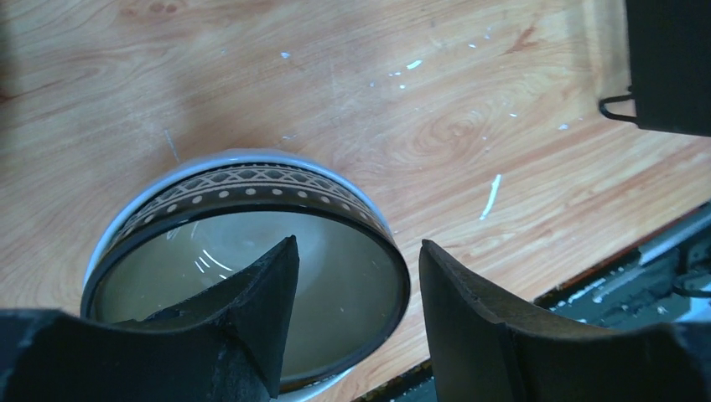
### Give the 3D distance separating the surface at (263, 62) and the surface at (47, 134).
9.7 centimetres

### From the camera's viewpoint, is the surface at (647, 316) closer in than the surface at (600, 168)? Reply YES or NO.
NO

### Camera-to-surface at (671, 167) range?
30.9 centimetres

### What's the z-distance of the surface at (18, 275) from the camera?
16.7 centimetres

